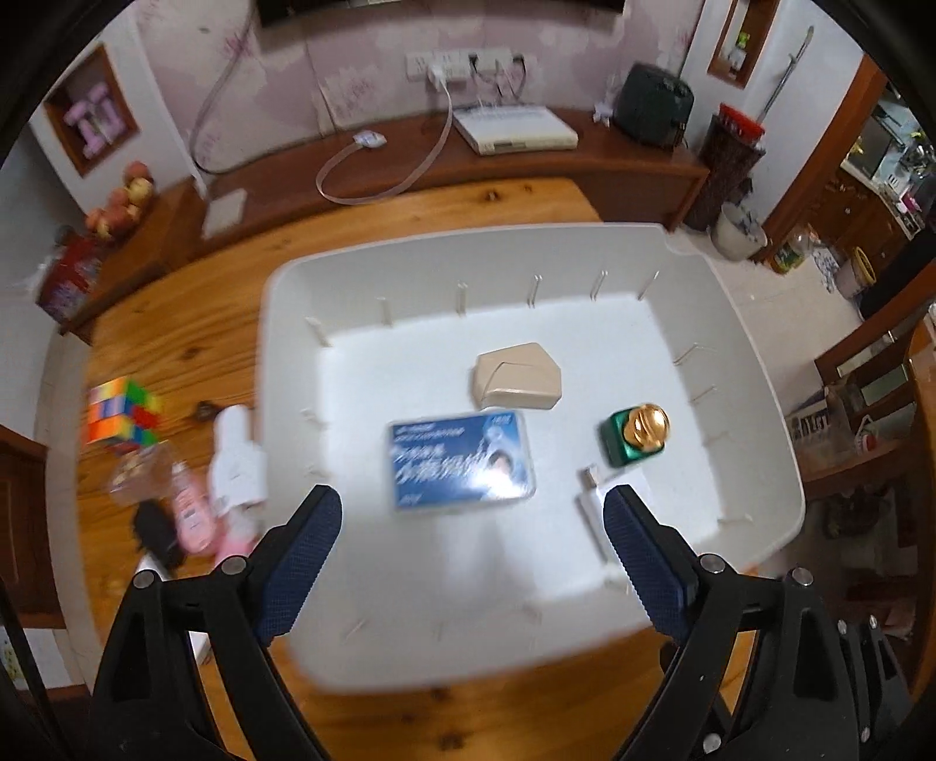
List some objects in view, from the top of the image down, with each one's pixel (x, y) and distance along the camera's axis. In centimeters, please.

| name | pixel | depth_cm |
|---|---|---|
| white router box | [489, 130] | 80.9 |
| white plastic tray | [355, 342] | 27.3 |
| blue box | [482, 458] | 21.2 |
| white plastic device | [237, 475] | 21.3 |
| white plastic device | [591, 502] | 21.6 |
| pink bottle | [197, 527] | 19.7 |
| pink bottle | [240, 532] | 19.3 |

